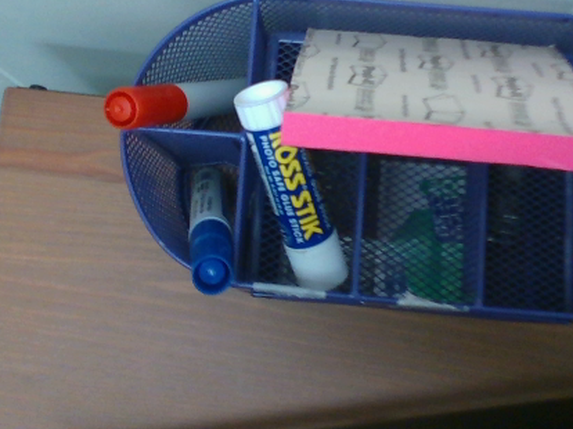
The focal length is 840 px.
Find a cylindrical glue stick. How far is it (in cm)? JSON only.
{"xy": [312, 244], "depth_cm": 31.3}
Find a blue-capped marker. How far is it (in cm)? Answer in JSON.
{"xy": [211, 240], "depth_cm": 29.0}
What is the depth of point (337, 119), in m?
0.261
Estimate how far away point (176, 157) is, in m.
0.375
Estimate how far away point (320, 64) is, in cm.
30.3
